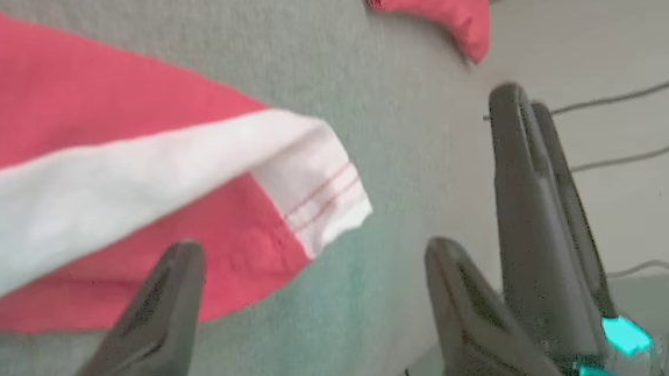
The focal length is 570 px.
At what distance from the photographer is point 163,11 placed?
0.629 ft

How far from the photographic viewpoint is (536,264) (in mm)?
147

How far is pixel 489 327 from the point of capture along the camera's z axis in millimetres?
86

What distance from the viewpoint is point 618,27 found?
2.879 ft

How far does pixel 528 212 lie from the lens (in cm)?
14.9

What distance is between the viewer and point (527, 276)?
149 millimetres
